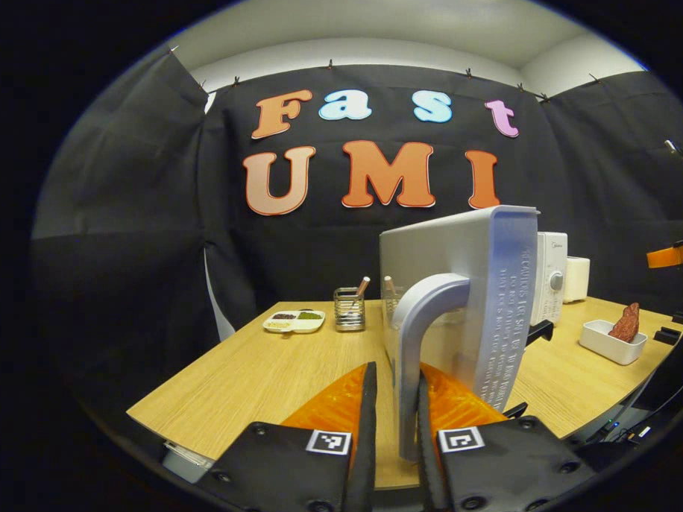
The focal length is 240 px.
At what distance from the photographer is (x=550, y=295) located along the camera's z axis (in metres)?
0.364

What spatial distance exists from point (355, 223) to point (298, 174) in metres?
0.323

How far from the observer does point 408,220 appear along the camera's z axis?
887mm

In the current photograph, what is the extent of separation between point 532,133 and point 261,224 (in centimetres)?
146.9

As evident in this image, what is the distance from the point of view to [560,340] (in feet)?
0.982

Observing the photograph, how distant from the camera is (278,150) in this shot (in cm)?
89.7

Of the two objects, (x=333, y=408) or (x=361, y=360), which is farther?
(x=361, y=360)

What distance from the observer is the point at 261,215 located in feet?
3.030

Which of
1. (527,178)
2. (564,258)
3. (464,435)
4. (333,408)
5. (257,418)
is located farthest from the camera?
(527,178)

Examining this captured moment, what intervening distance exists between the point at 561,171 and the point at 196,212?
1.794 metres

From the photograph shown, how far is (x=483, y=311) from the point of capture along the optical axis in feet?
0.312

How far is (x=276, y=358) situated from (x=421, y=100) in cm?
125.3

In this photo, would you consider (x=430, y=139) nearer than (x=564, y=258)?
No

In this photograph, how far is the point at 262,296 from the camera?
100.1cm

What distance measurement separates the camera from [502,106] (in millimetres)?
829

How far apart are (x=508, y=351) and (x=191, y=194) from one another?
1099 millimetres

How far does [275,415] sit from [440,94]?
1412 mm

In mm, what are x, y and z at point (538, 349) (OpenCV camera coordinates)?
(353, 197, 292)

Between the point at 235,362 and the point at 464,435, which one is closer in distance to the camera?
the point at 464,435

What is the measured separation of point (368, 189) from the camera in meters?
0.884

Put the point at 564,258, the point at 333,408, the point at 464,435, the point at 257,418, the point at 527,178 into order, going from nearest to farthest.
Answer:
the point at 464,435
the point at 333,408
the point at 257,418
the point at 564,258
the point at 527,178

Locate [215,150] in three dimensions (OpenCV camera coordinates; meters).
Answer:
(-0.607, -0.552, 0.899)

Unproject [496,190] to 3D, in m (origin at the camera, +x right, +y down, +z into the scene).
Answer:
(0.676, -0.347, 0.866)
